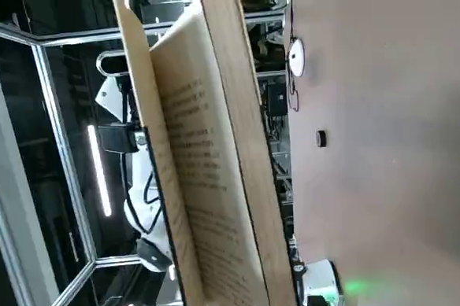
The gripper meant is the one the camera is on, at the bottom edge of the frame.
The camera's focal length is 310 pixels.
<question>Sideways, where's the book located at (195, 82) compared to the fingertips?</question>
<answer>left 0.4 in</answer>
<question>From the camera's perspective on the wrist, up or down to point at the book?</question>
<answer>up</answer>
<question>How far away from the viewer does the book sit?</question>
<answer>5.7 in</answer>
